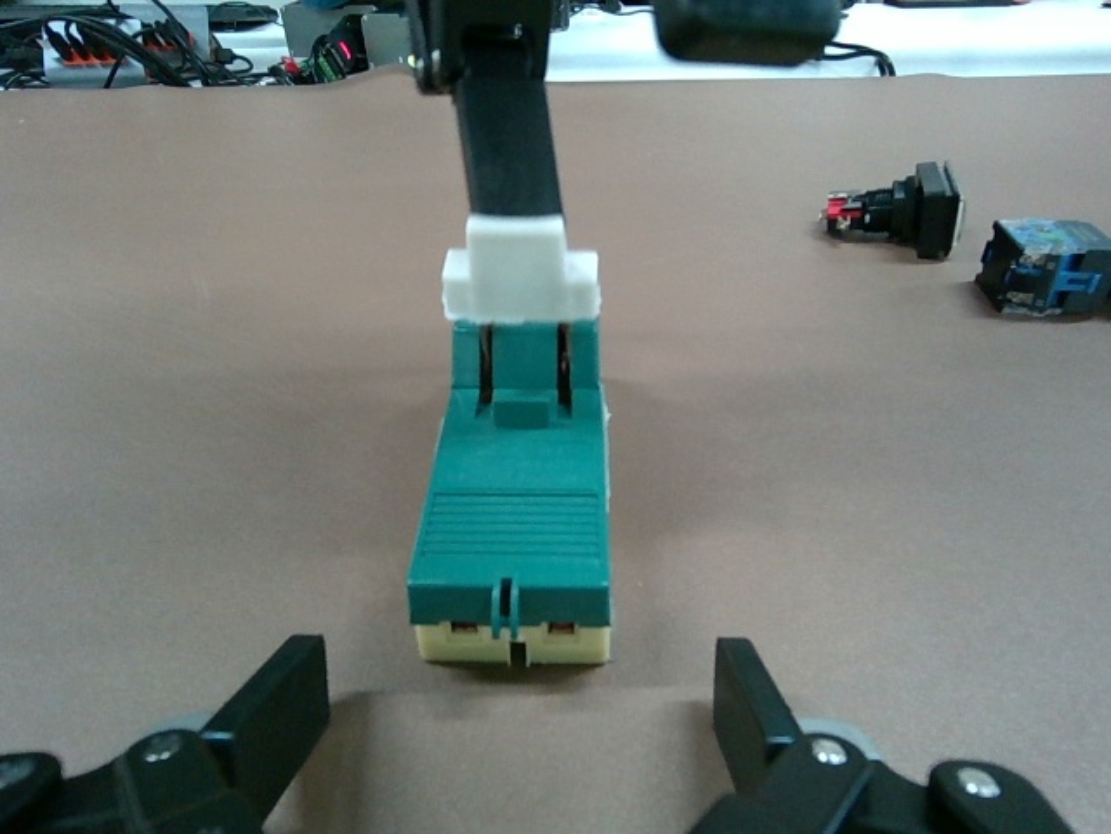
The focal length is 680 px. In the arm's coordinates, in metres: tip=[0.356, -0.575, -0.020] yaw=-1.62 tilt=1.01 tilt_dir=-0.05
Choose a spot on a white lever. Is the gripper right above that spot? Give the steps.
White lever: at (523, 278)
Going straight down, the gripper lands at: (518, 679)
Error right in the image ≈ 0.002 m
Error up in the image ≈ 0.062 m
Image right, in the arm's axes = (cos(yaw), sin(yaw)) = (cos(-1.62), sin(-1.62)) = (-0.049, -0.999)
Image up, in the arm's axes = (-sin(yaw), cos(yaw)) = (0.999, -0.049)
Move = error right × image right + error up × image up = 0.002 × (-0.049, -0.999) + 0.062 × (0.999, -0.049) = (0.062, -0.005) m
Target = tip + move = (0.356, -0.575) + (0.062, -0.005) = (0.418, -0.580) m
Distance to move = √(0.062² + (-0.005)²) = 0.062 m
Lined up (within 0.02 m)? 0.062 ≥ 0.02, so no
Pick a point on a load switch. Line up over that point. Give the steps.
Load switch: at (512, 523)
Going straight down, the gripper lands at: (518, 679)
Error right in the image ≈ 0.000 m
Error up in the image ≈ 0.015 m
Image right, in the arm's axes = (cos(yaw), sin(yaw)) = (cos(-1.62), sin(-1.62)) = (-0.049, -0.999)
Image up, in the arm's axes = (-sin(yaw), cos(yaw)) = (0.999, -0.049)
Move = error right × image right + error up × image up = 0.000 × (-0.049, -0.999) + 0.015 × (0.999, -0.049) = (0.015, -0.001) m
Target = tip + move = (0.356, -0.575) + (0.015, -0.001) = (0.371, -0.576) m
Distance to move = √(0.015² + (-0.001)²) = 0.015 m
Already lined up (within 0.02 m)? 0.015 < 0.02, so yes
